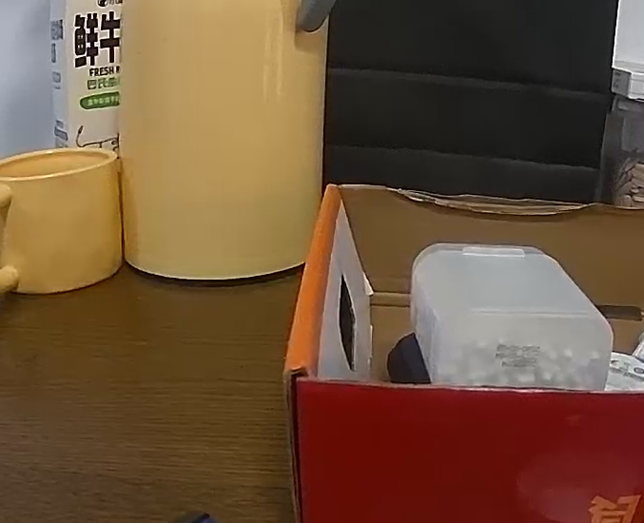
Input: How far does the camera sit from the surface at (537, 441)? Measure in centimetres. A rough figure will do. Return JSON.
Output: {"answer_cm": 19}
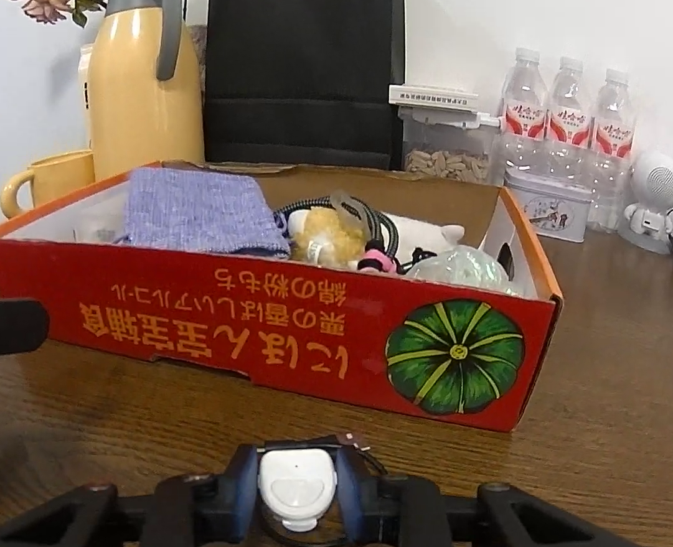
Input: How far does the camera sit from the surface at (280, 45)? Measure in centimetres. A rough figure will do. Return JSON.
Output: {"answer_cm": 54}
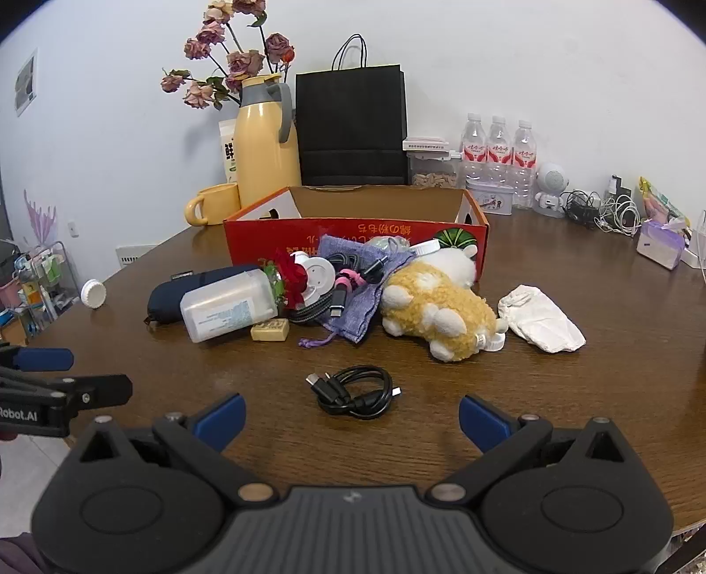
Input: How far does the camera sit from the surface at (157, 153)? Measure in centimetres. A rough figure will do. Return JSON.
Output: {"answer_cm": 89}
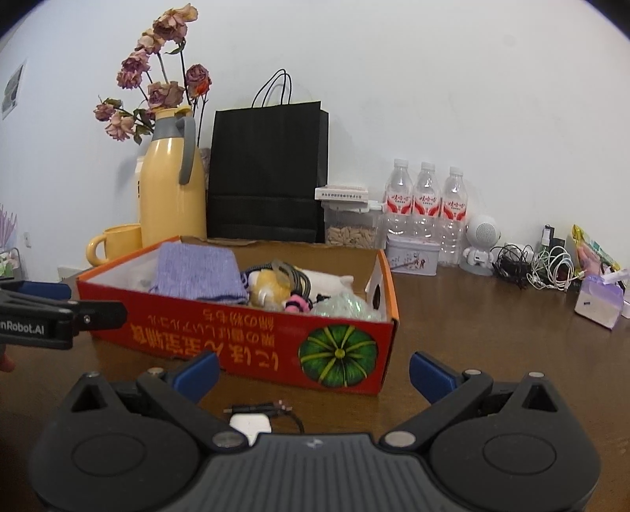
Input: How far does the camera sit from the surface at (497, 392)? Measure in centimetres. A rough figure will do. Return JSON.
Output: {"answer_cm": 8}
